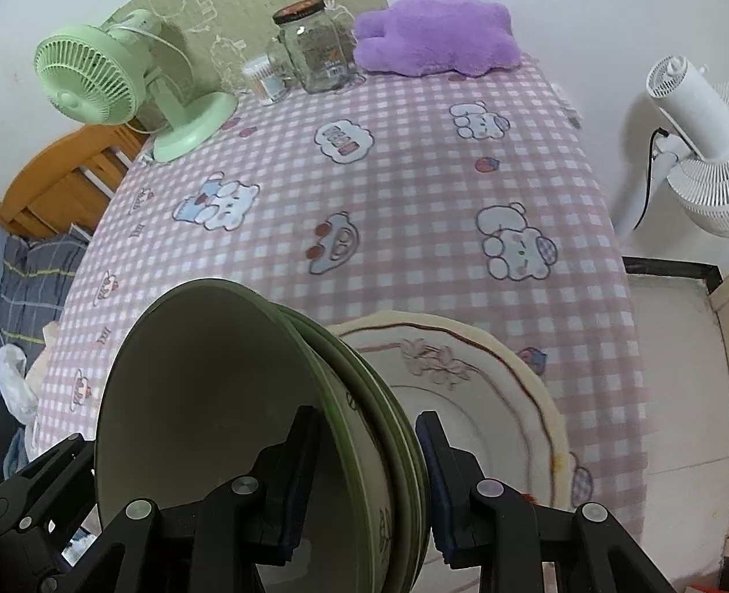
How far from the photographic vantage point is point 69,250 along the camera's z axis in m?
0.830

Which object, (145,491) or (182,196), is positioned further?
(182,196)

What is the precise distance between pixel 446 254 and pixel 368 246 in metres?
0.068

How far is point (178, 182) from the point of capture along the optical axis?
0.450 m

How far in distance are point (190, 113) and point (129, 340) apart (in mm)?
581

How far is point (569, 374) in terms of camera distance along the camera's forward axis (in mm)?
215

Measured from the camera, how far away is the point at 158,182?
1.549 ft

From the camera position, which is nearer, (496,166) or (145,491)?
(145,491)

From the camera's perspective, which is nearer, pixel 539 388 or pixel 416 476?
pixel 416 476

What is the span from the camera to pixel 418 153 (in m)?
0.348

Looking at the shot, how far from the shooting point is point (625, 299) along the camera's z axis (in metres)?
0.227

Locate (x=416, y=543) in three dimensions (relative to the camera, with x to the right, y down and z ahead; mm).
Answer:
(12, 57, 67)

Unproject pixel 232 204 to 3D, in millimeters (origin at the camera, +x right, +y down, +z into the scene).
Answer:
(-153, -109, 385)

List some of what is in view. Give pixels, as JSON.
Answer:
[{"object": "white floor fan", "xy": [715, 137]}]

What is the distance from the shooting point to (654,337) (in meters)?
0.833

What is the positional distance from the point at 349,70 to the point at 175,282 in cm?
37.6

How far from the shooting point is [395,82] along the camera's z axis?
427 millimetres

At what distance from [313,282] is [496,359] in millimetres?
173
